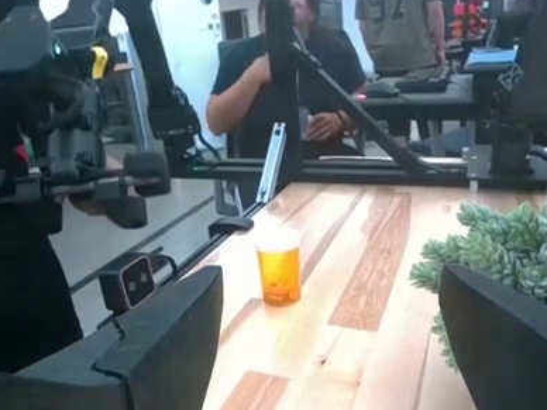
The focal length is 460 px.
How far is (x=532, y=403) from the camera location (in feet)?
0.233

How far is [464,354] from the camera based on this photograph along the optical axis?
0.093 m

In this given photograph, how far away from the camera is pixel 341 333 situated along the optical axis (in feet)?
1.321

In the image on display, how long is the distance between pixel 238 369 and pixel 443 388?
0.159 metres

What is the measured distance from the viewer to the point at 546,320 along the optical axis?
74mm

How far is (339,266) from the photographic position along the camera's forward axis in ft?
1.690

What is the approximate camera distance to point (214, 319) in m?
0.098

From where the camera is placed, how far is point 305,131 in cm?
86.9

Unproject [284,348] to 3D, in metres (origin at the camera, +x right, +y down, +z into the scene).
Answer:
(0.009, 0.124, 0.393)

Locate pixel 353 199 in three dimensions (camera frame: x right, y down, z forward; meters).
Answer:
(0.126, -0.009, 0.720)

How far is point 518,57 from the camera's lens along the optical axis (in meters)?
0.614

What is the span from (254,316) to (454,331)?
36.0 cm

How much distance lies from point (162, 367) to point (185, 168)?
0.886 metres

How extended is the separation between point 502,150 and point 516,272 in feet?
1.664

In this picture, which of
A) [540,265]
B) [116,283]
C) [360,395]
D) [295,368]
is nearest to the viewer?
[540,265]

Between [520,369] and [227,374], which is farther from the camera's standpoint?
[227,374]

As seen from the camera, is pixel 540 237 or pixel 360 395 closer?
pixel 540 237

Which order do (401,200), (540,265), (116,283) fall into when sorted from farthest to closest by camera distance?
(401,200)
(116,283)
(540,265)

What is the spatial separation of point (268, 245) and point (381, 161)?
458 mm

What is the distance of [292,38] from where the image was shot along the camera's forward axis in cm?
75.0

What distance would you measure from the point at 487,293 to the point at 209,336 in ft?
0.180

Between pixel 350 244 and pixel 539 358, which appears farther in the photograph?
pixel 350 244

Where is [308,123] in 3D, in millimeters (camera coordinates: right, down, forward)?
(65, -153, 853)
